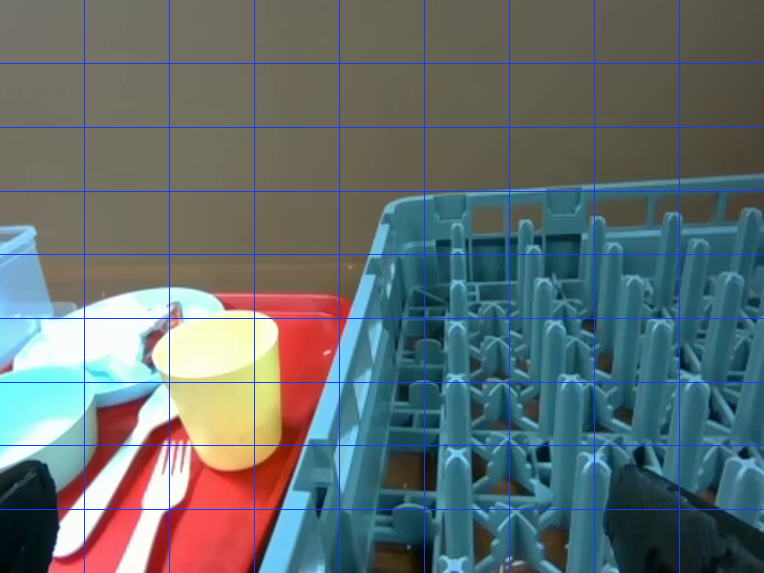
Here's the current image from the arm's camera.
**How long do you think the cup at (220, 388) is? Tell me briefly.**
I'd put the cup at (220, 388) at 0.10 m.

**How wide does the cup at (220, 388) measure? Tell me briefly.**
I'd estimate 0.06 m.

